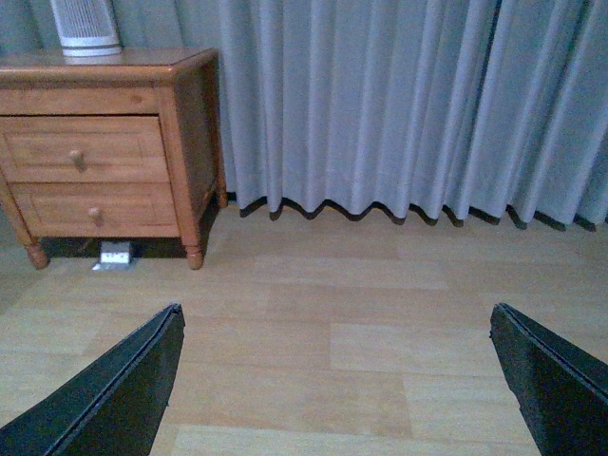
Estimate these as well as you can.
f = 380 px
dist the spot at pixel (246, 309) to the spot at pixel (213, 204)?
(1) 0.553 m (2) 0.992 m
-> 1
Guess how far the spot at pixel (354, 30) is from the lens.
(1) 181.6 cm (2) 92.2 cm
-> 2
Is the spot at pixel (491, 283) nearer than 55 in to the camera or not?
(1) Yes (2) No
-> 1
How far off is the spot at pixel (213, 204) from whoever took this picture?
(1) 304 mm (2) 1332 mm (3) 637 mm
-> 2
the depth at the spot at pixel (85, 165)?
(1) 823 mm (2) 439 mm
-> 1
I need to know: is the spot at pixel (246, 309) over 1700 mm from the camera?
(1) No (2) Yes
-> 1
